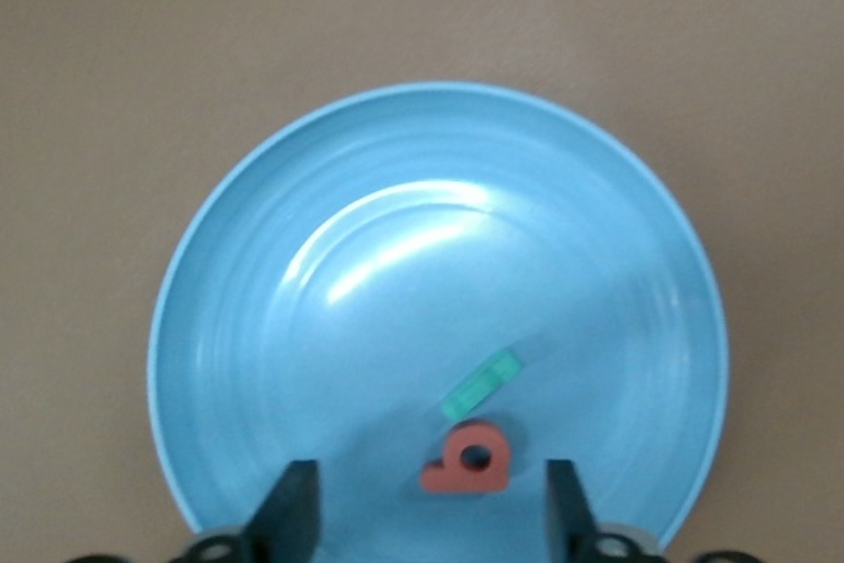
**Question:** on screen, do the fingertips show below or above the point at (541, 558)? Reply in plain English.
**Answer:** The fingertips appear above the point at (541, 558) in the picture.

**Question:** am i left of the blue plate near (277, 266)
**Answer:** no

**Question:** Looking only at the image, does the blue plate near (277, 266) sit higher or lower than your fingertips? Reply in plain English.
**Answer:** In the image, the blue plate near (277, 266) appears higher than the fingertips.

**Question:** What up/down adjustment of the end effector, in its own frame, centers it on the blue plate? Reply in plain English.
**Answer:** 5.4 centimeters up in the wrist view.

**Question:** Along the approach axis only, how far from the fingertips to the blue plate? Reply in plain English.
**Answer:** About 6.3 centimeters along the axis.

